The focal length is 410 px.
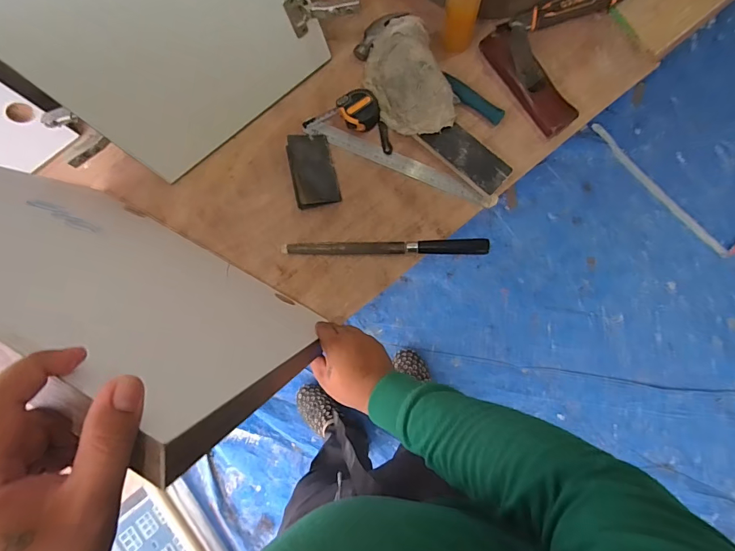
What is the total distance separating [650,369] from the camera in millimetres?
1195

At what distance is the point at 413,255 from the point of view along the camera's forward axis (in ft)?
2.114

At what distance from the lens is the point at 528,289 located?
124.7cm

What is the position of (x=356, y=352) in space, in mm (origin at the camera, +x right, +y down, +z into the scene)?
(-13, 93, 493)

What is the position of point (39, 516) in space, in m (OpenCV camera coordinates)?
(-0.143, 0.105, 0.177)

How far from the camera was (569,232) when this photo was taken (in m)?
1.256

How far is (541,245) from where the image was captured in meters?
1.259

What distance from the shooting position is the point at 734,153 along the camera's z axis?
4.091ft

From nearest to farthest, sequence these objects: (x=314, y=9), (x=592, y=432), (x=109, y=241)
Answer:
(x=109, y=241), (x=314, y=9), (x=592, y=432)

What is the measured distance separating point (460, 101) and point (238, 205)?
401 millimetres

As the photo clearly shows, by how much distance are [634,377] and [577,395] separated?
174mm

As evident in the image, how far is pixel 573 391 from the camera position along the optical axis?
1.201 meters

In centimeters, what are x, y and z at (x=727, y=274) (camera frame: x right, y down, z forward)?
(106.8, -0.4, 120.6)

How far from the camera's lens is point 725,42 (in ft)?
4.131

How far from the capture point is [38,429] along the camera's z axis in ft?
0.685

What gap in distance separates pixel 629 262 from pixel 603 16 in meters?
0.819

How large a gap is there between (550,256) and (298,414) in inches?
35.69

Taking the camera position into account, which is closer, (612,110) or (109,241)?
(109,241)

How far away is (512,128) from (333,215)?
324 mm

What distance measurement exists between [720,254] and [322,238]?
1264 mm

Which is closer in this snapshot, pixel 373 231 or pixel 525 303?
pixel 373 231

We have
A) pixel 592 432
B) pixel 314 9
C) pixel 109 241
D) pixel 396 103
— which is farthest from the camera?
pixel 592 432
